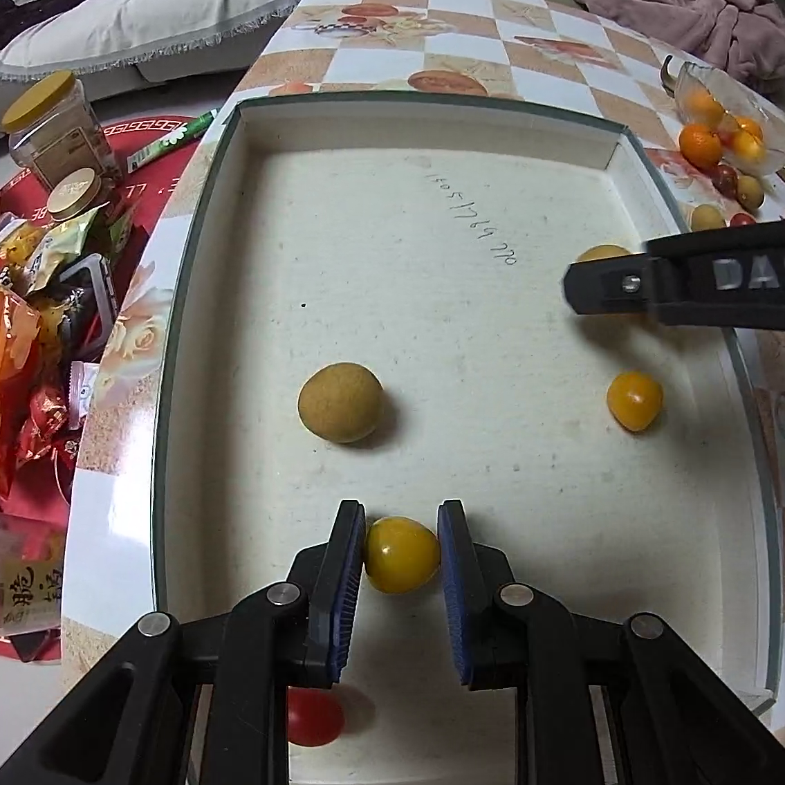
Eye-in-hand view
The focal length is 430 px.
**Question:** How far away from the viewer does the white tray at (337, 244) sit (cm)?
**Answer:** approx. 16.8 centimetres

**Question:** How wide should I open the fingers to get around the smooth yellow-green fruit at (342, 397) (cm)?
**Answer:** approx. 2.5 centimetres

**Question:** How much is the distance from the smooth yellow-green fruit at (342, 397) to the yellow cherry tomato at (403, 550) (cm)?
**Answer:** approx. 4.7 centimetres

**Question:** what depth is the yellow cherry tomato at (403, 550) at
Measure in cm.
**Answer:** approx. 11.0 centimetres

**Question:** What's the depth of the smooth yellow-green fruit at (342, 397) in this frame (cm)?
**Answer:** approx. 12.3 centimetres

